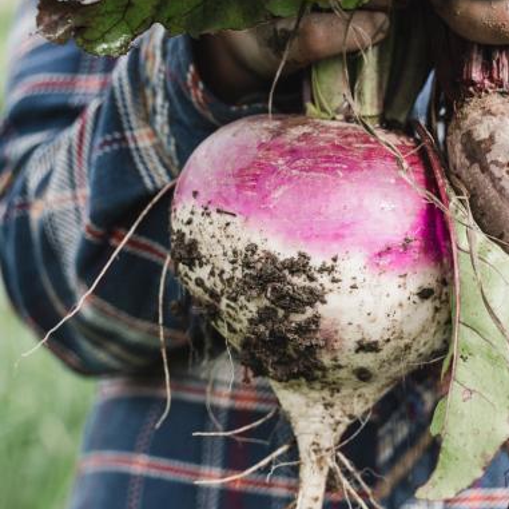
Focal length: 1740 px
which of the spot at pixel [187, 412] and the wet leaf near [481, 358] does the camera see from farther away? spot at pixel [187, 412]
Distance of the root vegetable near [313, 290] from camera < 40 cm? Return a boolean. False
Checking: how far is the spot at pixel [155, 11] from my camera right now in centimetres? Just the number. 75.8
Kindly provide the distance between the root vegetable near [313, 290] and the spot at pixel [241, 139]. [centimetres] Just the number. 8.0
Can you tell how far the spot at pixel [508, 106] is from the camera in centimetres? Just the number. 80.0
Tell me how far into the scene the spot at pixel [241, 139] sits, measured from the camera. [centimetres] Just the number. 78.5
